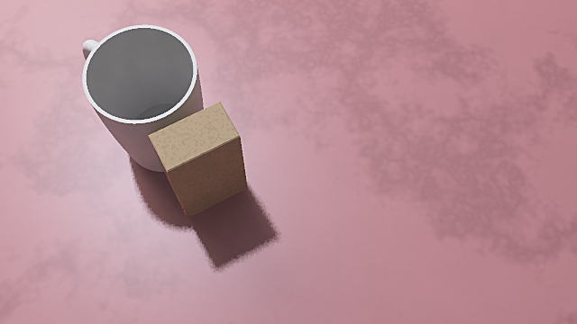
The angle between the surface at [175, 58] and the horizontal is 88 deg.
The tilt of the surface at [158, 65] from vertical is 4 deg.
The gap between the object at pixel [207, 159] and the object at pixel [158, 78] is 0.5 cm.
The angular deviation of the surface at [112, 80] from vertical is 3 deg.
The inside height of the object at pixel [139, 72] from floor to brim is 10.0 cm.
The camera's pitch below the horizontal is 67 deg.
